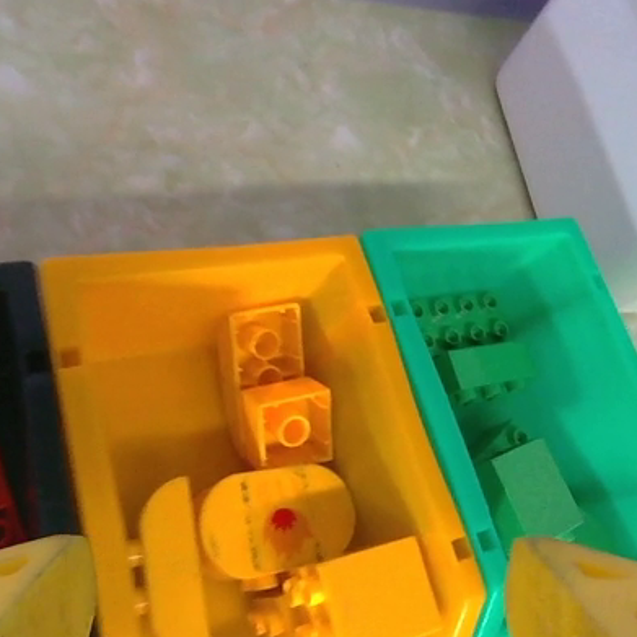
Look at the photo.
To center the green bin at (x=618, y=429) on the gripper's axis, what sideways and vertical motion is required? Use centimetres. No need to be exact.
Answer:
Right: 14 cm, down: 11 cm
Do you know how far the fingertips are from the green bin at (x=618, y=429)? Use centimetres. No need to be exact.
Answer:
Around 24 cm
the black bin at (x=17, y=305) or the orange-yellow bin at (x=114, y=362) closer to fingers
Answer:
The black bin
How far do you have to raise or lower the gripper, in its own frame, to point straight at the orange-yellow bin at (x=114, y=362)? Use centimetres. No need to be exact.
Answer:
Down: 7 cm
